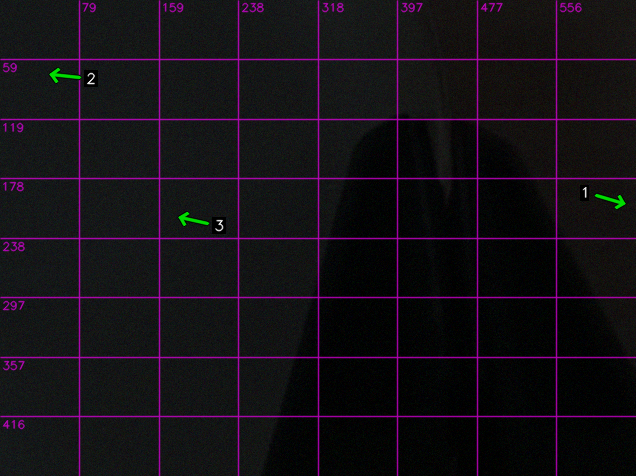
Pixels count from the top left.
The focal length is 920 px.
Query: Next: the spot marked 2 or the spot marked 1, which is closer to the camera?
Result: Looks like the spot marked 1.
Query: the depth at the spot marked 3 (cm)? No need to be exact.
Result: Estimated at 15 centimetres.
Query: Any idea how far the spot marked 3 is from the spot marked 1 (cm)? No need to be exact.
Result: 7 centimetres or so.
